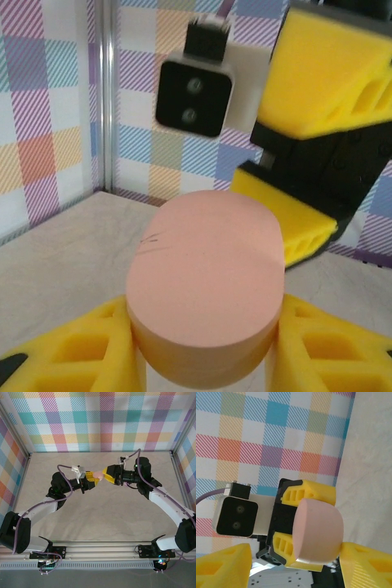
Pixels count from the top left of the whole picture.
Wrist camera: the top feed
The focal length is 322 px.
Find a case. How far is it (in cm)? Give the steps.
Pixel: (207, 278)
Endpoints: (126, 289), (283, 289)
Apparent size = 283 - 126 = 157 px
Physical size: about 3.6 cm
Depth = focal length * physical size / apparent size = 322 * 3.6 / 157 = 7.4 cm
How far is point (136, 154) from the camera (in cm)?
83.2
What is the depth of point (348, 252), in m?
0.732
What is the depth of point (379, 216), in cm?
68.4
